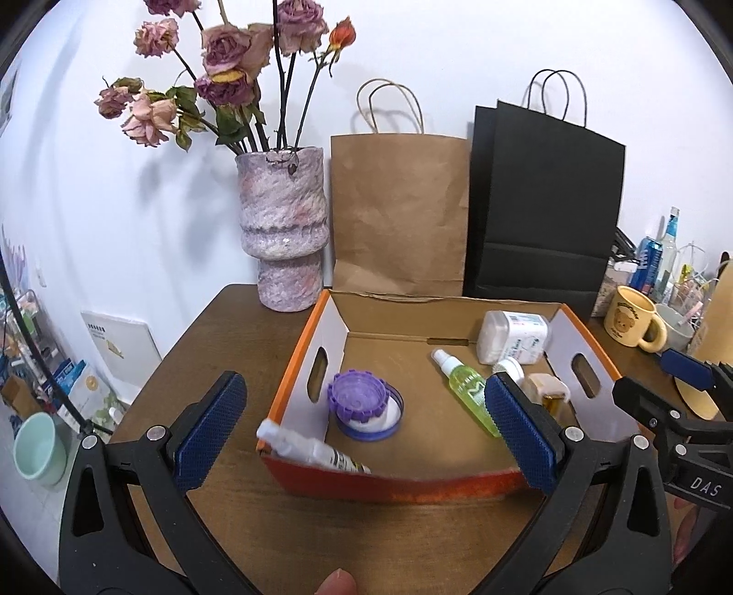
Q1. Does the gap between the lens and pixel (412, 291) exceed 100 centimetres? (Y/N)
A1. N.

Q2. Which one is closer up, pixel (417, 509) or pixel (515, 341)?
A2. pixel (417, 509)

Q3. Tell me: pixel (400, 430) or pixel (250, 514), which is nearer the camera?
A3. pixel (250, 514)

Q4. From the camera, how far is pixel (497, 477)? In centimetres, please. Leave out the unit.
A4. 13.8

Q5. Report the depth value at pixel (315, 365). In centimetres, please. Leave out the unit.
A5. 25.7

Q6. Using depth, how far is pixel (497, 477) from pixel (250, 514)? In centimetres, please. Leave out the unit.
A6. 18.6

